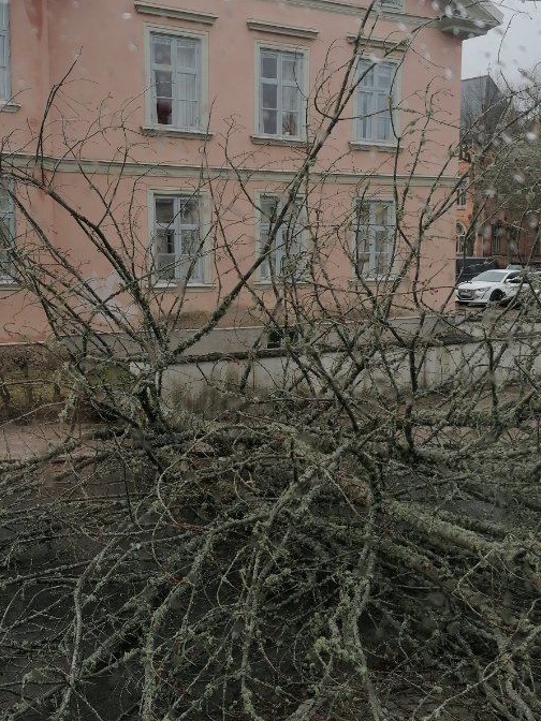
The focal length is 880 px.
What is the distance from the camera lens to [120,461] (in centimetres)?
451

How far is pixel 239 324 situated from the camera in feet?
19.4

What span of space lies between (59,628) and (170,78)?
44.0ft

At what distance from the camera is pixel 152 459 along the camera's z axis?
4.45 m

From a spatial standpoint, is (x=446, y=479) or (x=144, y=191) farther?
(x=144, y=191)

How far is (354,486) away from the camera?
4328 millimetres

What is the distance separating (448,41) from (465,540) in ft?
46.4

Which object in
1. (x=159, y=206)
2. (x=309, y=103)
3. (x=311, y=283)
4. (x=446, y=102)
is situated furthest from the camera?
(x=159, y=206)

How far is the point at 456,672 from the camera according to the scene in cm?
376

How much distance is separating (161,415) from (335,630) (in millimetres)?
1744

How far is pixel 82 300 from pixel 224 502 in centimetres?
163

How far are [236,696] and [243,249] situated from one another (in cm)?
1072

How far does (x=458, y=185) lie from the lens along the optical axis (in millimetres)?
4919

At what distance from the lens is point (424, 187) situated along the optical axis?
589 centimetres

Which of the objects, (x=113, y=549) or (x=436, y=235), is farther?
(x=436, y=235)

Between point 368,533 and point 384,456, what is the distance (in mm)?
629

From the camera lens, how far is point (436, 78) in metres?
14.7

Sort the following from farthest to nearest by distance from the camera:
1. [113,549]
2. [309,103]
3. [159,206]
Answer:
[159,206] > [309,103] > [113,549]

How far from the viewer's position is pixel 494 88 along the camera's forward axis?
19.7 ft

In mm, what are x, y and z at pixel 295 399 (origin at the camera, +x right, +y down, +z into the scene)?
(135, 213, 4822)

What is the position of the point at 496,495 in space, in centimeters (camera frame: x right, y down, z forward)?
(118, 70, 471)

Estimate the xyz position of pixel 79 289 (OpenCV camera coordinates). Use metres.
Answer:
(-1.12, -0.42, 5.12)

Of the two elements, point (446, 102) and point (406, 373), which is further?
point (446, 102)
